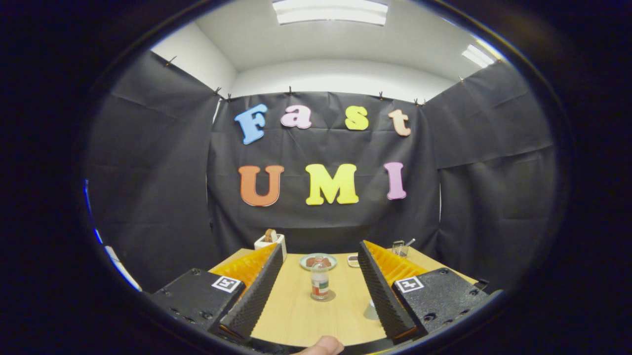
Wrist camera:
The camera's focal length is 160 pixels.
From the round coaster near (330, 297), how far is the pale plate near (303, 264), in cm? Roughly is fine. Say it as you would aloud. Thirty-two centimetres.
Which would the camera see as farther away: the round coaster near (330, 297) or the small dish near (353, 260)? The small dish.
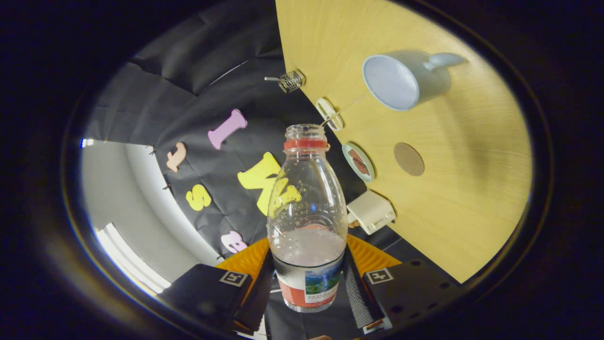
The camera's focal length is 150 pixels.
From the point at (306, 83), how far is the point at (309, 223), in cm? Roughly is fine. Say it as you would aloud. Sixty-nine centimetres.
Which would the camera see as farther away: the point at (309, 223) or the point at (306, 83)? The point at (306, 83).
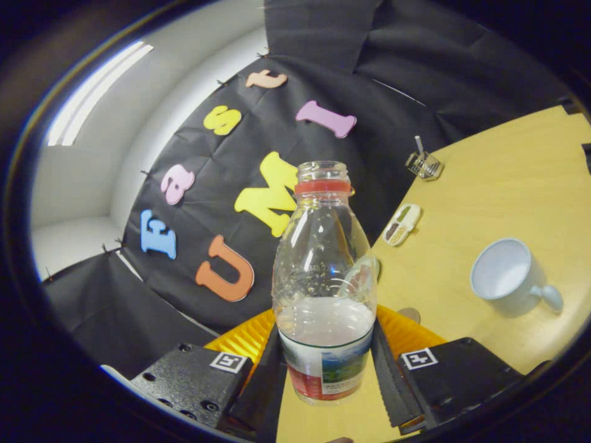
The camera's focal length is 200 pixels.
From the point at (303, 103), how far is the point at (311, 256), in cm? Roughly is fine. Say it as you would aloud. One hundred seven centimetres.
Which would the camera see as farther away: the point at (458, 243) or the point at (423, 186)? The point at (423, 186).
